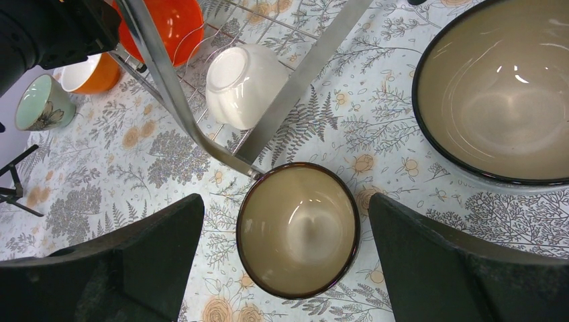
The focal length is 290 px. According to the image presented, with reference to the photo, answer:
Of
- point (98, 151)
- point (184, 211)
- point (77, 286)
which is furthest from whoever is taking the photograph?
point (98, 151)

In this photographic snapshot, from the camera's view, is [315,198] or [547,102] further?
[315,198]

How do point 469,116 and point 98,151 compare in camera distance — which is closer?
point 469,116

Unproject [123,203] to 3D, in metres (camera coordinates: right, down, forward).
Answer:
(-0.251, 0.060, 0.440)

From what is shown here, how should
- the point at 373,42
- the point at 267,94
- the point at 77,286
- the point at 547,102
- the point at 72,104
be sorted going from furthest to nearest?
the point at 72,104 > the point at 373,42 > the point at 267,94 > the point at 547,102 > the point at 77,286

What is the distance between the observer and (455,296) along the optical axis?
0.073 meters

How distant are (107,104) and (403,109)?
527mm

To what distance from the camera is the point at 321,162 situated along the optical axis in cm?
31.3

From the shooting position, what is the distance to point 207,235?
0.352 m

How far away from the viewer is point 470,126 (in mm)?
220

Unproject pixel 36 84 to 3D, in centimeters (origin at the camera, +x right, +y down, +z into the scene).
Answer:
(-50.7, -16.1, 58.0)

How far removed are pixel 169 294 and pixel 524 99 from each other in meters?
0.258

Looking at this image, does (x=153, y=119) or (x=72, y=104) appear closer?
(x=153, y=119)

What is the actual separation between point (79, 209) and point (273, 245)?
396 mm

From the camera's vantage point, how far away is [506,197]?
0.756 ft

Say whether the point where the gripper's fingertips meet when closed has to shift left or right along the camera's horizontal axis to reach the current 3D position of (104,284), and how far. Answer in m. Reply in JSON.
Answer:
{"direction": "left", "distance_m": 0.044}

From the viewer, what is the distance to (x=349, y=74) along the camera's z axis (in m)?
0.330

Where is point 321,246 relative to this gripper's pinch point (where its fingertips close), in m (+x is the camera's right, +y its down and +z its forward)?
(0.033, 0.060, 0.127)

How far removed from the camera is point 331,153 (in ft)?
1.020

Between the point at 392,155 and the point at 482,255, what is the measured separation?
22.2 centimetres

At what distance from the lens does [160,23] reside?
0.391 metres

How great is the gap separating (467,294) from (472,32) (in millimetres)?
190

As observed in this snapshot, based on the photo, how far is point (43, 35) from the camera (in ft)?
0.778

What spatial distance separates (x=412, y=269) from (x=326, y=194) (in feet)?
0.596

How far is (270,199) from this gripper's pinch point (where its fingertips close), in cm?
13.2

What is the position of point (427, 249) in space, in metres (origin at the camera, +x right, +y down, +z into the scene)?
(0.043, 0.026, 0.088)

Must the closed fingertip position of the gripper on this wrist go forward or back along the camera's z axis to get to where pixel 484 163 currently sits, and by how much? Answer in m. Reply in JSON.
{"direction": "forward", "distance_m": 0.032}
